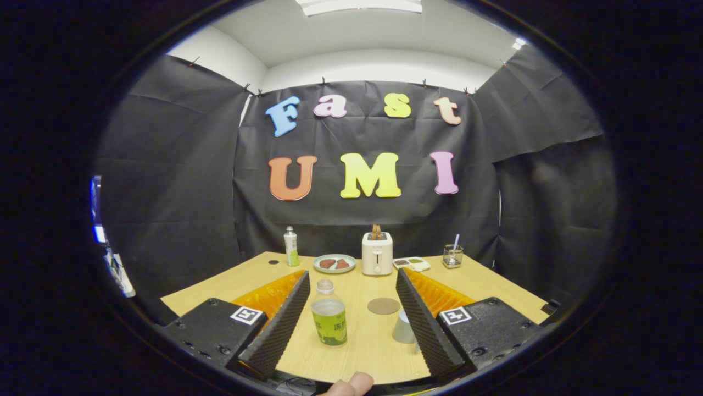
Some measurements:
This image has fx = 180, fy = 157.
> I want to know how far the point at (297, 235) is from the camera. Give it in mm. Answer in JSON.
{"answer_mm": 973}
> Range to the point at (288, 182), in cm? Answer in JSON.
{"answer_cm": 100.5}
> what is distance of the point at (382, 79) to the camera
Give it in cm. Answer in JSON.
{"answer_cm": 106.0}
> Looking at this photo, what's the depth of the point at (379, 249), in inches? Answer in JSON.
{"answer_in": 26.2}
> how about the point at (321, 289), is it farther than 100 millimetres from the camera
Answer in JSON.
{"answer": true}
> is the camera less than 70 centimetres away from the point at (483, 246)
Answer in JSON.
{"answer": false}
